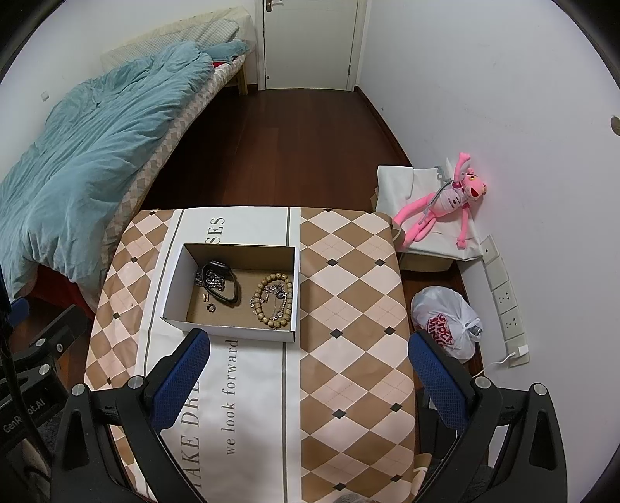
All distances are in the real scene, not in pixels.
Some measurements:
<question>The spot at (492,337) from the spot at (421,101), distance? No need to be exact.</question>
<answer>113 cm</answer>
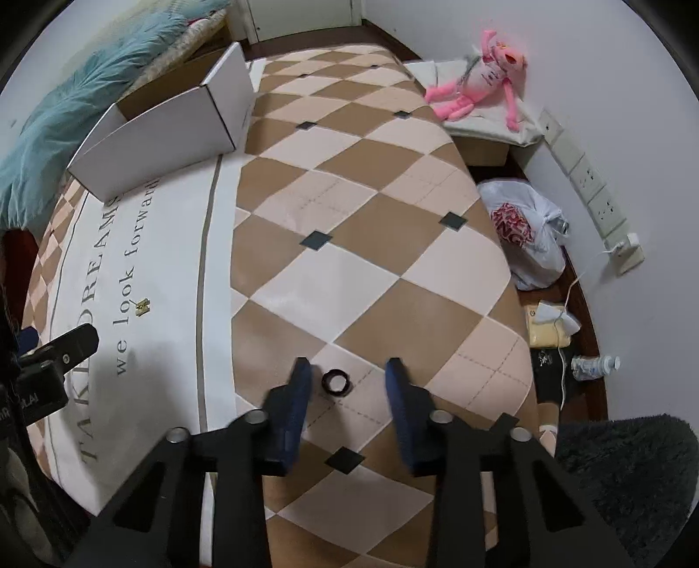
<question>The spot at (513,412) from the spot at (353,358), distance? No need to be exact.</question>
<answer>9 cm</answer>
